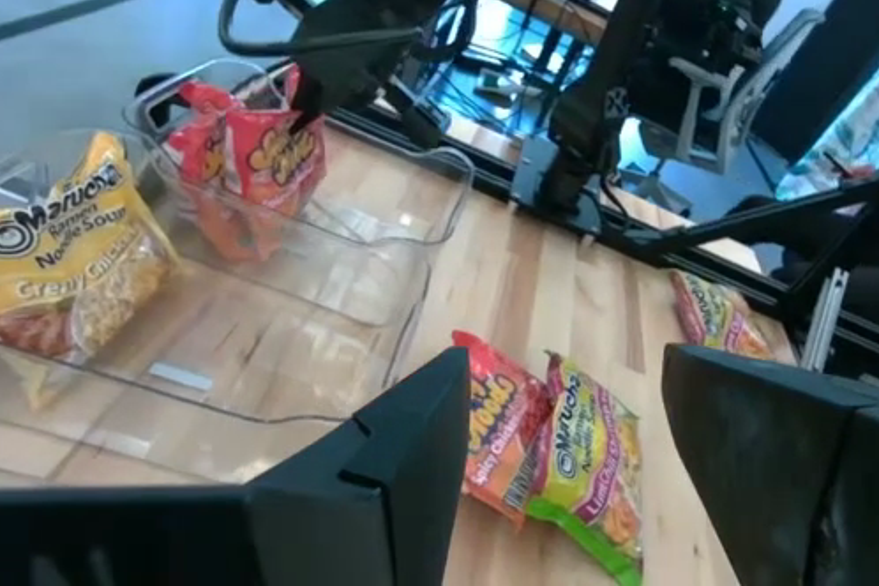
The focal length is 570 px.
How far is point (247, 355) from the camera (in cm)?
42.6
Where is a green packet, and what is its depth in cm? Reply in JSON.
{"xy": [588, 456], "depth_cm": 41.5}
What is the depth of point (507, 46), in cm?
315.7
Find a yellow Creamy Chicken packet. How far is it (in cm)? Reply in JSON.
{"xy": [59, 262], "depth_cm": 32.9}
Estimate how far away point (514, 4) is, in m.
1.881
